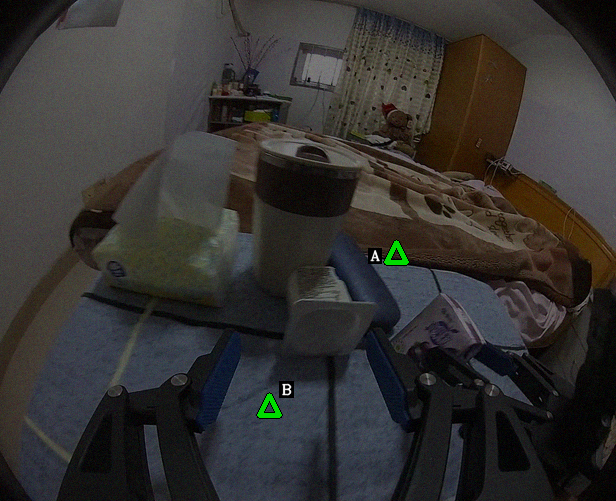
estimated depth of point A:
0.376 m.
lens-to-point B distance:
0.139 m.
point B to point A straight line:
0.319 m.
